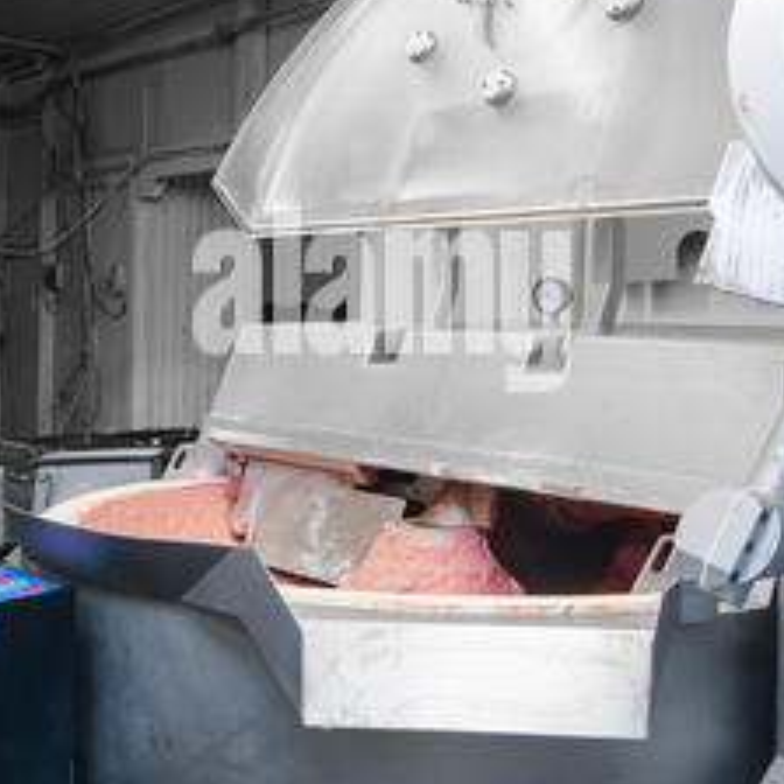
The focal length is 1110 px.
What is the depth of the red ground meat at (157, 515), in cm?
208.0
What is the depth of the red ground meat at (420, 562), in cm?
165.0
